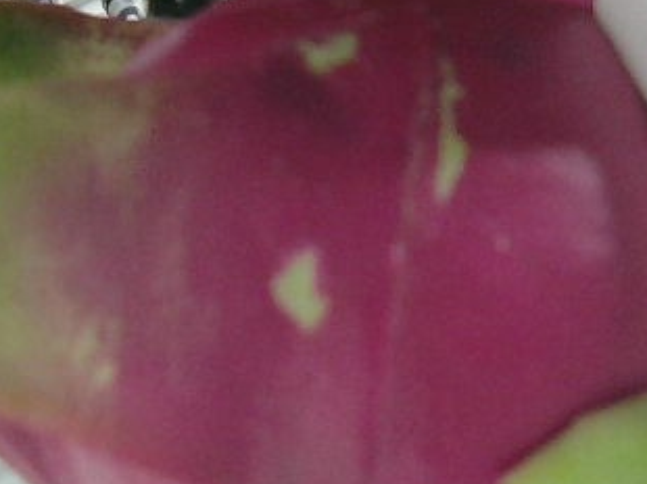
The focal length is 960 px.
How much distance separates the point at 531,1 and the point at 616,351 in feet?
0.113

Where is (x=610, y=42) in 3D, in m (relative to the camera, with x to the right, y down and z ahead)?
(0.027, -0.019, 0.092)

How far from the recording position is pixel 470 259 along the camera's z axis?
0.085m

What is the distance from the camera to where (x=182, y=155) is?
9.3cm

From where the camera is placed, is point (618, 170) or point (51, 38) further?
point (51, 38)

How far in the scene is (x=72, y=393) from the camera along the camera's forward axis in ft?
0.310

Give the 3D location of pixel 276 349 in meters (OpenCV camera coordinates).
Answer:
(-0.004, 0.010, 0.090)

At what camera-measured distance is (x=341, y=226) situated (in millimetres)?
87

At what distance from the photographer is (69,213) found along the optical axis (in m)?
0.095

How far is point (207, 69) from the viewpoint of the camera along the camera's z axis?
0.096 m

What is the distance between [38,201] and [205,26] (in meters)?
0.025

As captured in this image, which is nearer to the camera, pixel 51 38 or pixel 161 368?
pixel 161 368

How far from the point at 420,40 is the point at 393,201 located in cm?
1.6

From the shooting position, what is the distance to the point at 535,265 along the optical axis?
8.5cm

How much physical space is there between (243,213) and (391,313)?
0.055 feet

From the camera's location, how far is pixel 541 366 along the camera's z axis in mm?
87

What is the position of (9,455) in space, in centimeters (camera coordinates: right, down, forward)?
(-3.6, 2.5, 11.1)

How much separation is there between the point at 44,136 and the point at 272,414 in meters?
0.036

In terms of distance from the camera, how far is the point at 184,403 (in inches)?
3.63

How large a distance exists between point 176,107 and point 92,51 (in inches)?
1.18

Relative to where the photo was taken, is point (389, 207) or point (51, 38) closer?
point (389, 207)
